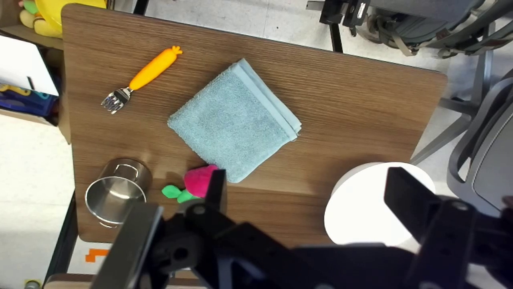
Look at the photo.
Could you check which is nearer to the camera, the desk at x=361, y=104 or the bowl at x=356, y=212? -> desk
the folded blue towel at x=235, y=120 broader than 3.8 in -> Yes
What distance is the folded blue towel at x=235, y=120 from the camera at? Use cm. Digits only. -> 49.1
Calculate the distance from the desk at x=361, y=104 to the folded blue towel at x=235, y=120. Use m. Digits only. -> 0.225
